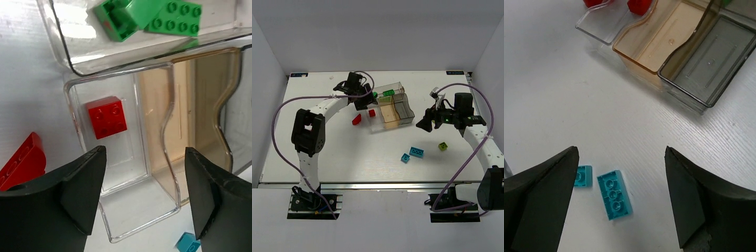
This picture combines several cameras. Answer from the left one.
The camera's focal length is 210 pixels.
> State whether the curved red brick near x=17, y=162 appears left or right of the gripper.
Left.
